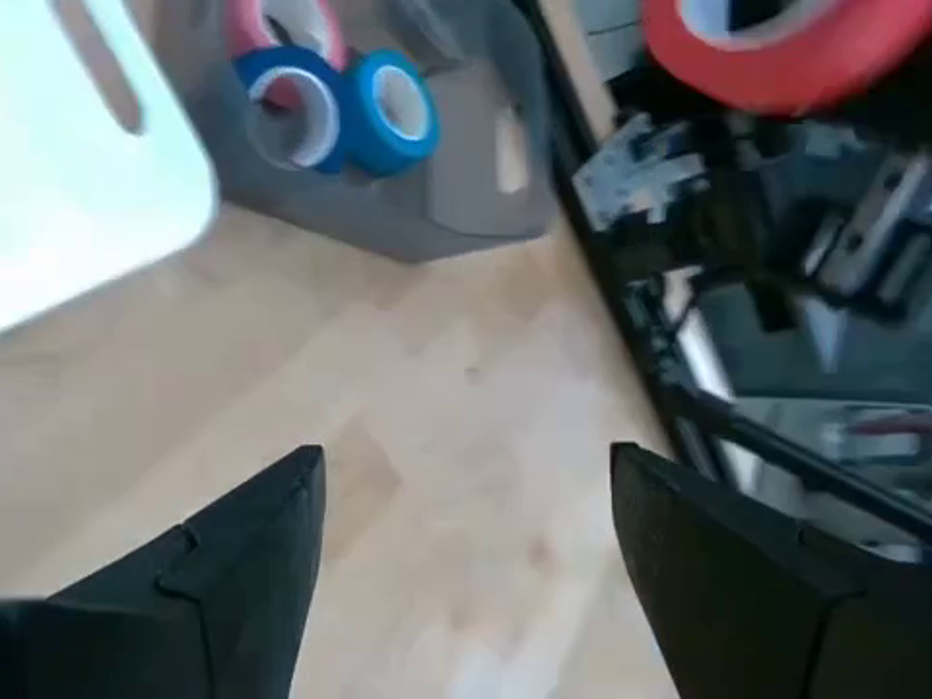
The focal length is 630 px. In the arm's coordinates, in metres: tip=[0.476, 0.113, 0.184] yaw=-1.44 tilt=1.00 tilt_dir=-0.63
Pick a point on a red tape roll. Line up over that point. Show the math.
Red tape roll: pixel (783, 66)
Where the gripper would land: (76, 510)
Gap right in the picture ≈ 0.058 m
Gap up in the picture ≈ 0.092 m
Picture right, in the arm's axes = (cos(yaw), sin(yaw)) = (cos(-1.44), sin(-1.44)) = (0.130, -0.991)
Picture up, in the arm's axes = (-sin(yaw), cos(yaw)) = (0.991, 0.130)
Move = gap right · picture right + gap up · picture up = 0.058 · (0.130, -0.991) + 0.092 · (0.991, 0.130) = (0.099, -0.046) m
Target = tip + move = (0.476, 0.113) + (0.099, -0.046) = (0.575, 0.067) m
Length of the move = √(0.099² + (-0.046)²) = 0.109 m
Lined up already (within 0.02 m)? 0.109 ≥ 0.02, so no
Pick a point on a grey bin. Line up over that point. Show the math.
Grey bin: pixel (408, 216)
Where the gripper would land: (76, 510)
Gap right in the picture ≈ 0.108 m
Gap up in the picture ≈ 0.140 m
Picture right, in the arm's axes = (cos(yaw), sin(yaw)) = (cos(-1.44), sin(-1.44)) = (0.130, -0.991)
Picture up, in the arm's axes = (-sin(yaw), cos(yaw)) = (0.991, 0.130)
Move = gap right · picture right + gap up · picture up = 0.108 · (0.130, -0.991) + 0.140 · (0.991, 0.130) = (0.153, -0.089) m
Target = tip + move = (0.476, 0.113) + (0.153, -0.089) = (0.629, 0.024) m
Length of the move = √(0.153² + (-0.089)²) = 0.177 m
Lined up already (within 0.02 m)? 0.177 ≥ 0.02, so no
